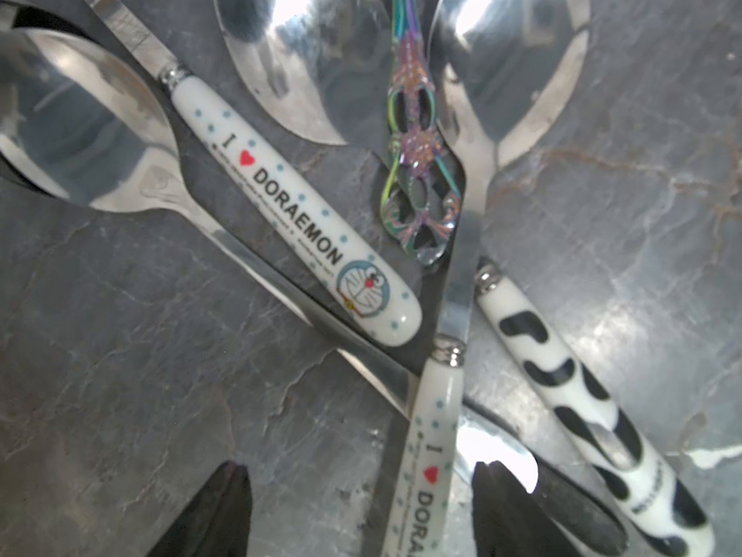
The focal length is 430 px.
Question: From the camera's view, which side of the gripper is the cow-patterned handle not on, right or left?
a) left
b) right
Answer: a

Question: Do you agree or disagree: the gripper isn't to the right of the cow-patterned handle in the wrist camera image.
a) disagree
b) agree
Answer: b

